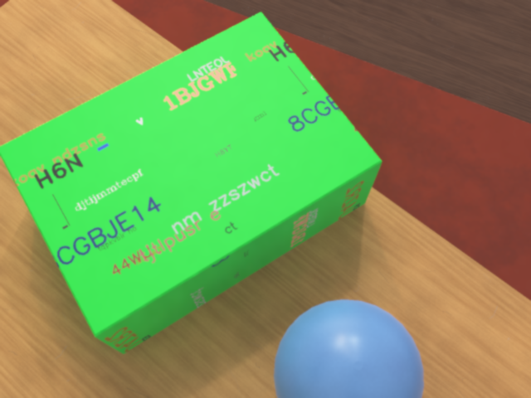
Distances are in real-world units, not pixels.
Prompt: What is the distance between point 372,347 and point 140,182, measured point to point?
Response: 130 mm

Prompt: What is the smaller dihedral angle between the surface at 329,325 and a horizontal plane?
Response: 37 deg

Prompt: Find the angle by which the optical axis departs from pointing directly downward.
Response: 23 deg

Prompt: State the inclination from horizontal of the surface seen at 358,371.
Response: 8 deg

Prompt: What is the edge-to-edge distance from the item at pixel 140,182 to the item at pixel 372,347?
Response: 38 mm

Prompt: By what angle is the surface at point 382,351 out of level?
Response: 23 deg

